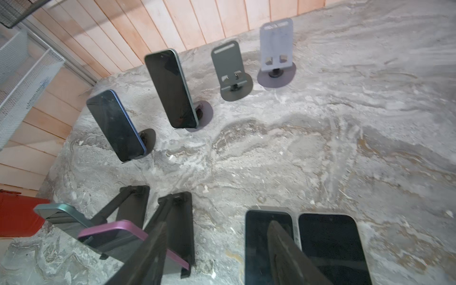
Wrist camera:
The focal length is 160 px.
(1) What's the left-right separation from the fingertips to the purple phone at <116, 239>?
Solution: 0.117m to the left
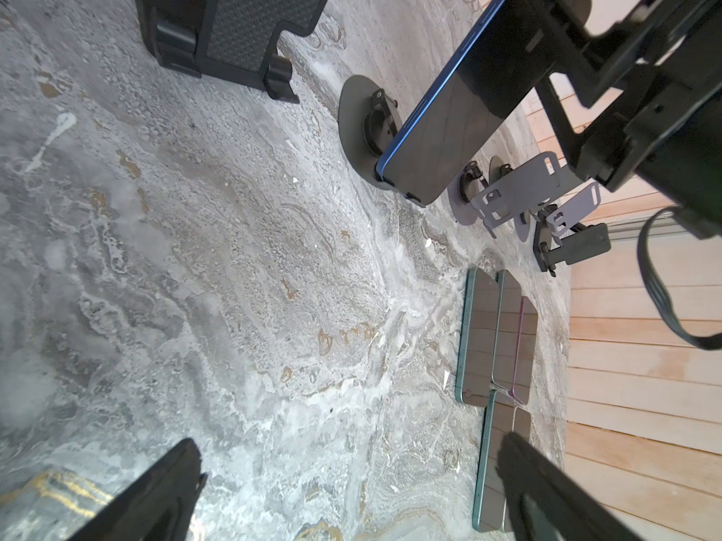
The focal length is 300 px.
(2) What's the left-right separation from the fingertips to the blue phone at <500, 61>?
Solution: 0.087m to the right
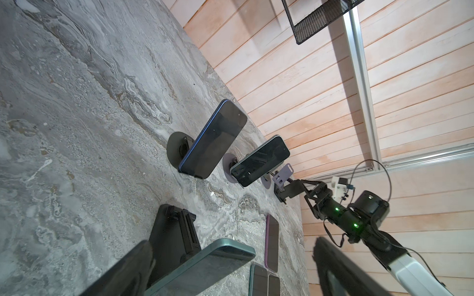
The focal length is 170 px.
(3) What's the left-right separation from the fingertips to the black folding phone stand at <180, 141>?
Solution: 0.108m to the left
